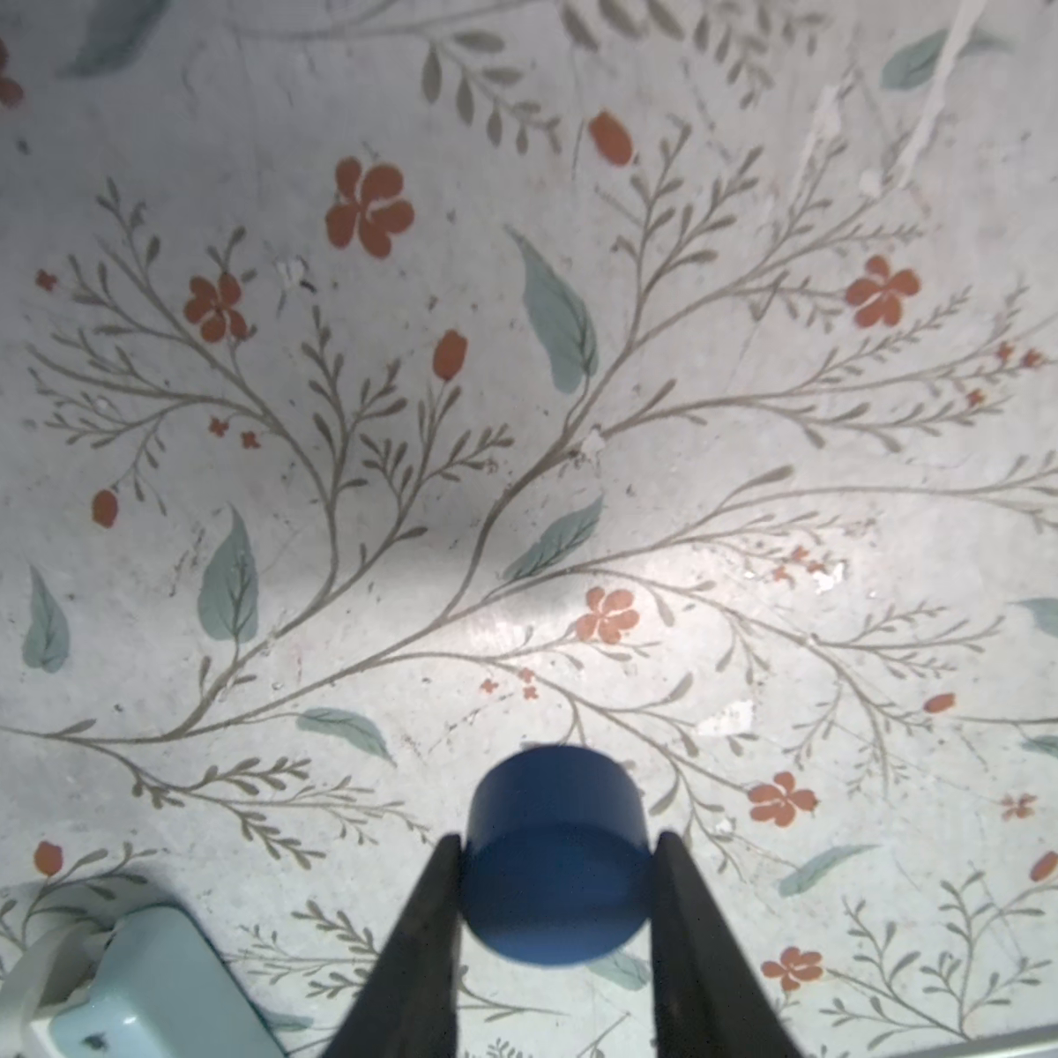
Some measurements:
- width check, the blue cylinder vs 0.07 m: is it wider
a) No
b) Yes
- a) No
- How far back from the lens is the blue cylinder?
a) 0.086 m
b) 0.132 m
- a) 0.086 m
